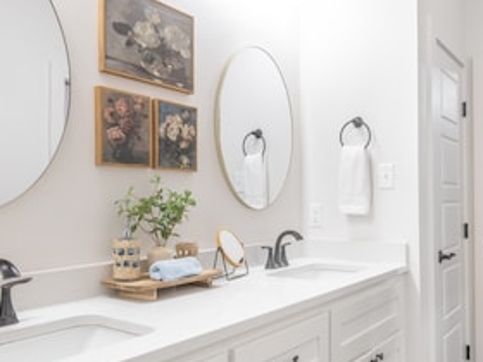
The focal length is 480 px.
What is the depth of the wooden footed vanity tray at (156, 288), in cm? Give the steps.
Opposite edges: (102, 284), (222, 274)
Physical size ≈ 37.9 cm
Size in pixels = sqrt((222 - 102)^2 + (284 - 274)^2) = 120 px
Distance from the camera = focal length * physical size / size in pixels = 480 * 37.9 / 120 = 151.6 cm
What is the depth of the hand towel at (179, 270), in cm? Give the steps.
Opposite edges: (148, 273), (202, 265)
Physical size ≈ 17.5 cm
Size in pixels = sqrt((202 - 148)^2 + (273 - 265)^2) = 55 px
Distance from the camera = focal length * physical size / size in pixels = 480 * 17.5 / 55 = 152.7 cm
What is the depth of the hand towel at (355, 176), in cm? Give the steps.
Opposite edges: (355, 145), (355, 216)
Physical size ≈ 34.1 cm
Size in pixels = 216 - 145 = 71 px
Distance from the camera = focal length * physical size / size in pixels = 480 * 34.1 / 71 = 230.5 cm
